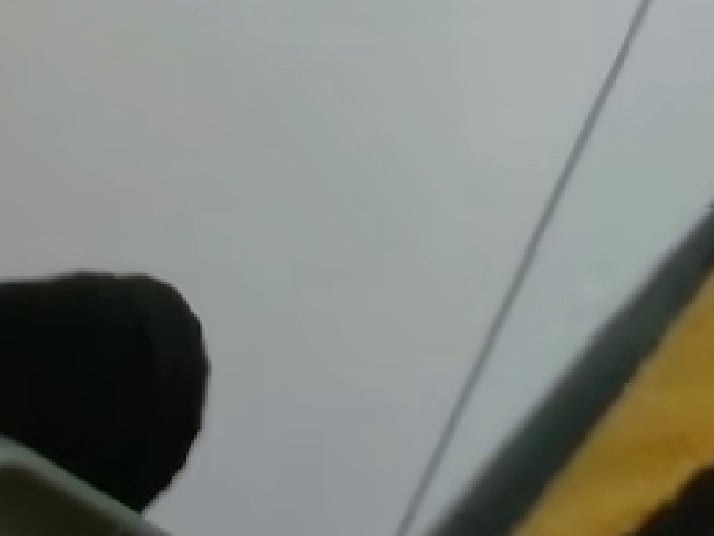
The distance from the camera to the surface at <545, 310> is six hundred thirty-two millimetres.
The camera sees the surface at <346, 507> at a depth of five hundred eighty-five millimetres.
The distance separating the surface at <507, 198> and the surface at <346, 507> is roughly one hundred twenty-eight millimetres.
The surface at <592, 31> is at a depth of six hundred thirty-four millimetres.
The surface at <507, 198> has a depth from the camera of six hundred sixteen millimetres.
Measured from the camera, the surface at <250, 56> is five hundred thirty-six millimetres away.
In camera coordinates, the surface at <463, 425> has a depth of six hundred nine millimetres.
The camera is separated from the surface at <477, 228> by six hundred seven millimetres.
